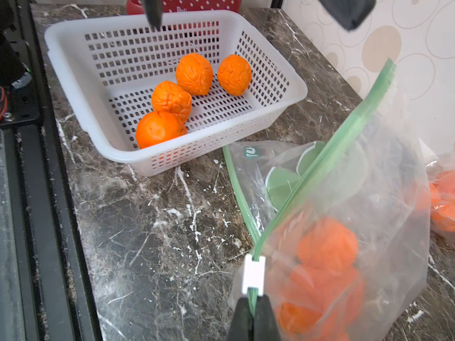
How wide is the orange at x=235, y=70 where the fingers would close on it?
about 6.7 cm

